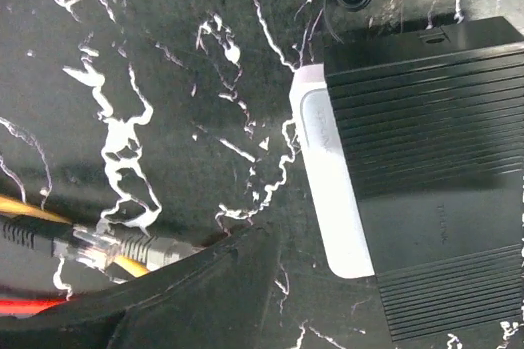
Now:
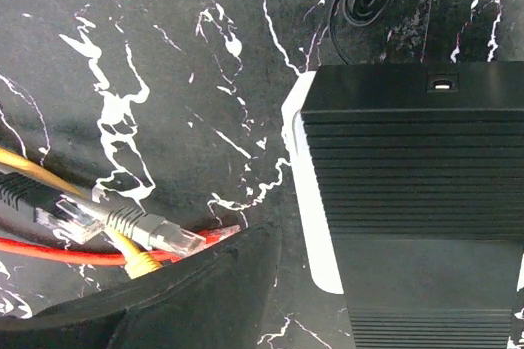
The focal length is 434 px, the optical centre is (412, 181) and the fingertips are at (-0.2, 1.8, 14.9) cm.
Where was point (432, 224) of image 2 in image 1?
[445, 168]
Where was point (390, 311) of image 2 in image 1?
[414, 270]
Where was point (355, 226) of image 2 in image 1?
[378, 183]
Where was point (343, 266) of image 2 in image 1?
[369, 229]
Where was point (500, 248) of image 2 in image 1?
[505, 181]
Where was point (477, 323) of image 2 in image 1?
[492, 264]
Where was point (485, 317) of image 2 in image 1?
[498, 256]
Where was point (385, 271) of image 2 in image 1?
[407, 226]
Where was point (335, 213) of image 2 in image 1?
[359, 172]
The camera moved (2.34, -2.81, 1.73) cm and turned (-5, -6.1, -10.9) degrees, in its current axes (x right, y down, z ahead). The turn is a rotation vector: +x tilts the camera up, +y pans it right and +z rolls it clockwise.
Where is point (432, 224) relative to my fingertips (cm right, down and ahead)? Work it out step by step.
Match in image 1: (445, 168)
Lens distortion: small
Corrected for the turn = (445, 168) rotated by (5, 6.1, 10.9) degrees = (498, 141)
Disparity in y = 141 - 224 = -83 px
Pixels from centre = 141 - 181 = -40 px
Depth = (focal length × move down - pixels from centre × move ahead) / disparity = (434 × (-2.81) - (-40) × 1.73) / (-83) = (-1219.54 - (-69.2)) / (-83) = -1150.34 / (-83) = 13.9 cm
Right of the camera = (x - centre x) × depth / focal length = (432 - 412) × 13.9 / 434 = 0.6 cm
Down from the camera = (y - centre y) × depth / focal length = (224 - 181) × 13.9 / 434 = 1.4 cm
Offset = (right, down, depth) - fingertips = (0.6, 1.4, 13.9) - (-0.2, 1.8, 14.9) = (0.8, -0.4, -1.0) cm
Would closing now pinch that exact spot? maybe
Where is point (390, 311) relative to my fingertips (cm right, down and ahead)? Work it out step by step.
Match in image 1: (414, 270)
Lens distortion: small
Corrected for the turn = (414, 270) rotated by (5, 6.1, 10.9) degrees = (447, 235)
Disparity in y = 235 - 311 = -76 px
Pixels from centre = 235 - 181 = 54 px
Depth = (focal length × move down - pixels from centre × move ahead) / disparity = (434 × (-2.81) - 54 × 1.73) / (-76) = (-1219.54 - 93.42) / (-76) = -1312.96 / (-76) = 17.3 cm
Right of the camera = (x - centre x) × depth / focal length = (390 - 412) × 17.3 / 434 = -0.9 cm
Down from the camera = (y - centre y) × depth / focal length = (311 - 181) × 17.3 / 434 = 5.2 cm
Offset = (right, down, depth) - fingertips = (-0.9, 5.2, 17.3) - (-0.2, 1.8, 14.9) = (-0.7, 3.4, 2.4) cm
Would closing now pinch that exact spot? no
